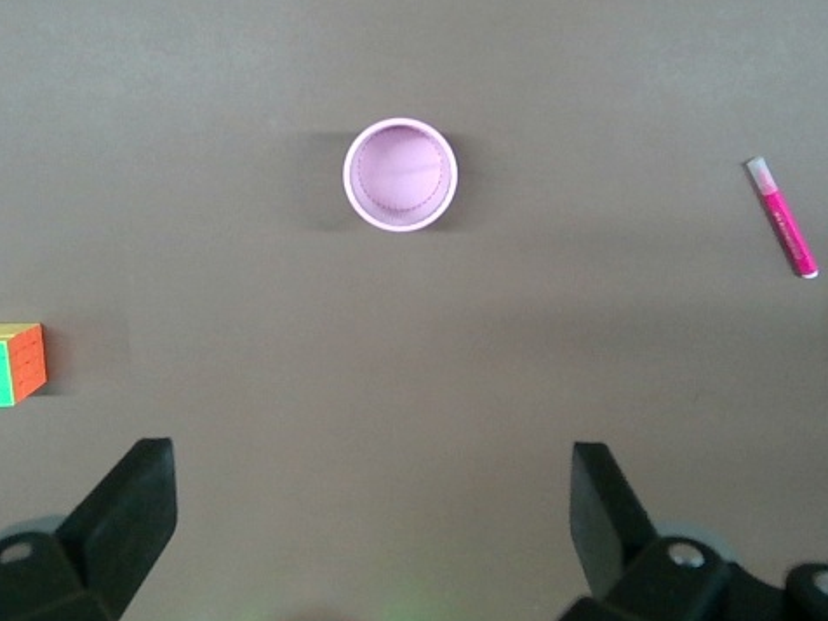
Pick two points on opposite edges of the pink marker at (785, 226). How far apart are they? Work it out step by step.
Actual size ≈ 13.2 cm
Edge pixels: (751, 159), (811, 277)
Size in pixels = √((811 - 751)² + (277 - 159)²) = 132 px
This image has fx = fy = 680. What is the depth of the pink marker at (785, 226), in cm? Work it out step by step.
Distance = focal length · actual size / size in pixels = 680 · 13.2 / 132 = 68.0 cm
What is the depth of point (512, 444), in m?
0.673
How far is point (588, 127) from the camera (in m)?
0.633
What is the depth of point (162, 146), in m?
0.622
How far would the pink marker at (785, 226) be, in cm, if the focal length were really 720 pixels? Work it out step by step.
Distance = focal length · actual size / size in pixels = 720 · 13.2 / 132 = 72.0 cm
